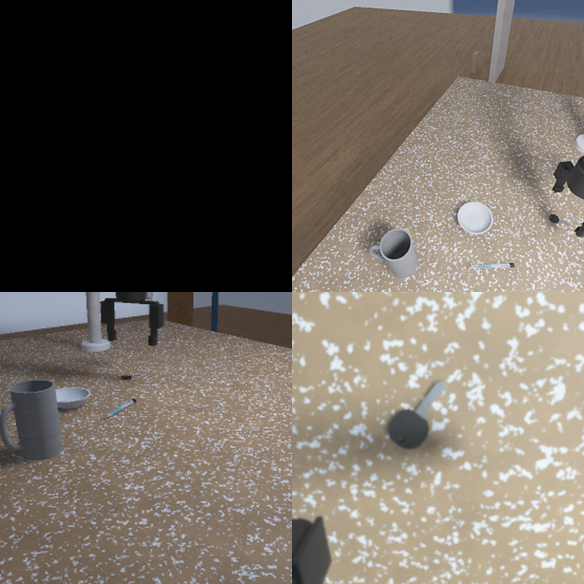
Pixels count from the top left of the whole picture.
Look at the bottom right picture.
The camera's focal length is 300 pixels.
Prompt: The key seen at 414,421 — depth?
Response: 18.0 cm.

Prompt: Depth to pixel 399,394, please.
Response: 17.7 cm.

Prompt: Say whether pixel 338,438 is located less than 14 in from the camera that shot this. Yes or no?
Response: Yes.

